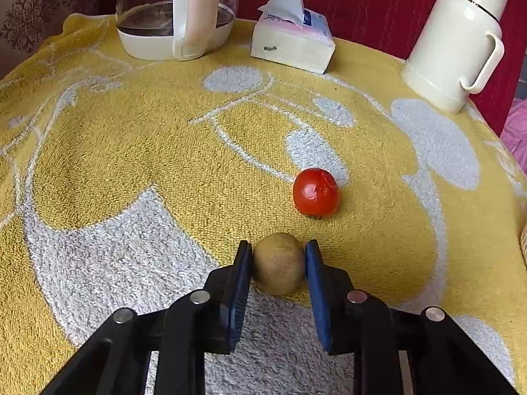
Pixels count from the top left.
Operator: Would a photo of the tissue pack taken from the same distance as one of the red tomato at 316,193 show it larger?
Robot: yes
Operator: Scanning the photo bottom row first and moving up, which gets encountered later, the cream thermos or the brown kiwi?
Robot: the cream thermos
Operator: Which direction should a lid resting on the cream thermos be shifted in the image to cover the red tomato at 316,193 instead, left or right?
Robot: left
Operator: To touch the cream thermos and then the brown kiwi, should the gripper travel to the left or right?
Robot: left
Operator: A robot must accept the correct claim about distance to the camera. Which does it accept: the brown kiwi is nearer or the cream thermos is nearer?
Robot: the brown kiwi is nearer
Operator: If this image were projected onto a see-through screen, is the yellow towel at 112,165 on the right or left for viewers on the projector's side?
Robot: left
